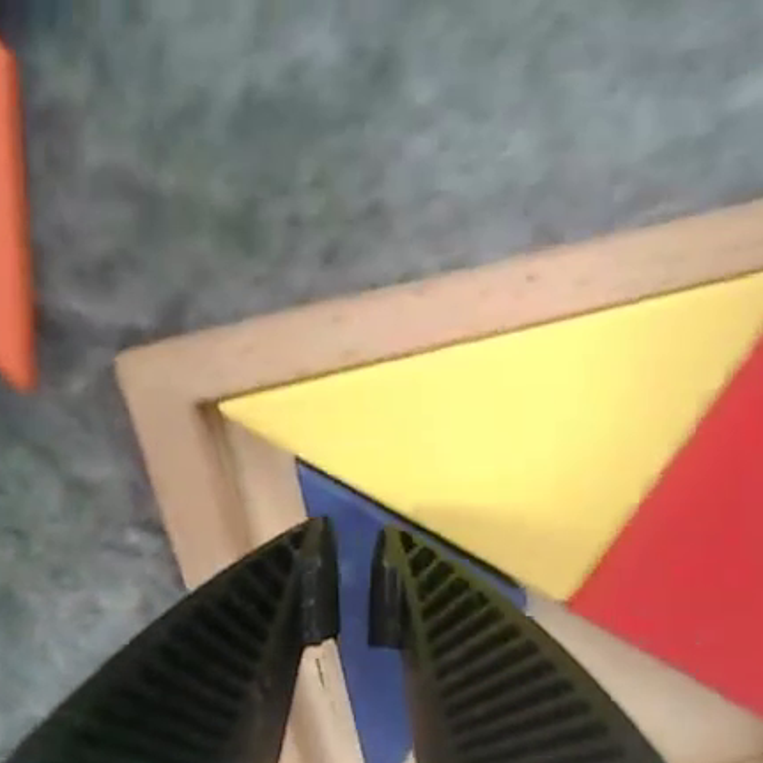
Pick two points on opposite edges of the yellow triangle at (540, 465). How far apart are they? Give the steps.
Real size ≈ 5.0 cm
Opposite edges: (510, 335), (571, 592)
Size in pixels = √((571 − 510)² + (592 − 335)²) = 264 px
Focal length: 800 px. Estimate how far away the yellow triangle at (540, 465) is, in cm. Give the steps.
Depth = focal length × real size / size in pixels = 800 × 5.0 / 264 = 15.2 cm
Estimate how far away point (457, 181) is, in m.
0.142
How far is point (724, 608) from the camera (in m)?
0.155
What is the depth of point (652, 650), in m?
0.154
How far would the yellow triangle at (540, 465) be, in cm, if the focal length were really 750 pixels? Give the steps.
Depth = focal length × real size / size in pixels = 750 × 5.0 / 264 = 14.2 cm
